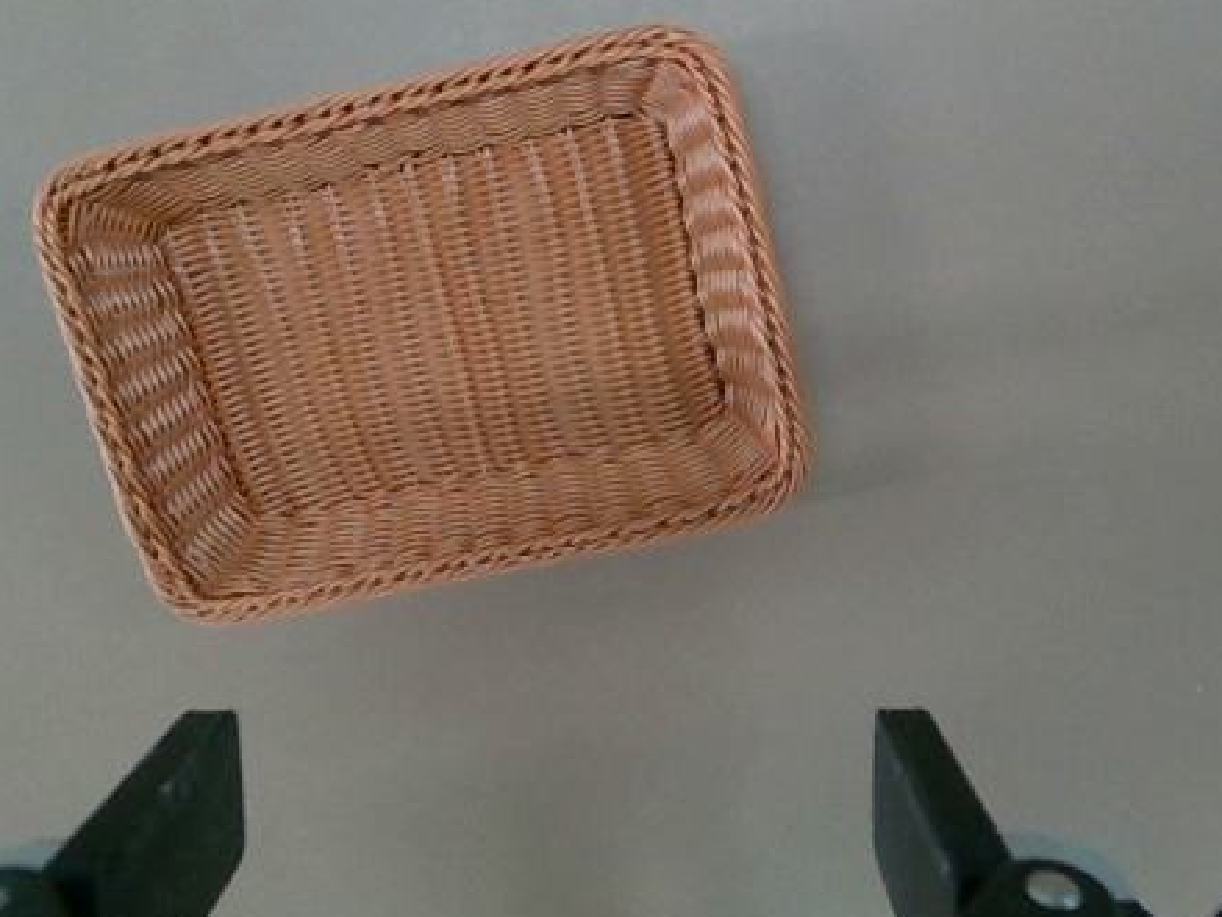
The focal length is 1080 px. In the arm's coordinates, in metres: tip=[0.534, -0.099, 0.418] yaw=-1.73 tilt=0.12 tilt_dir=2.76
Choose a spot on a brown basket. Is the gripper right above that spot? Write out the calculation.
Brown basket: at (448, 326)
Where the gripper would land: (629, 284)
Error right in the picture ≈ -0.097 m
Error up in the picture ≈ -0.022 m
Picture right, in the arm's axes = (cos(yaw), sin(yaw)) = (cos(-1.73), sin(-1.73)) = (-0.159, -0.987)
Picture up, in the arm's axes = (-sin(yaw), cos(yaw)) = (0.987, -0.159)
Move = error right * picture right + error up * picture up = -0.097 * (-0.159, -0.987) + (-0.022) * (0.987, -0.159) = (-0.006, 0.099) m
New position = tip + move = (0.534, -0.099) + (-0.006, 0.099) = (0.528, 0.000) m
Distance to move = sqrt((-0.006)^2 + 0.099^2) = 0.099 m
Lined up (within 0.02 m)? 0.099 >= 0.02, so no
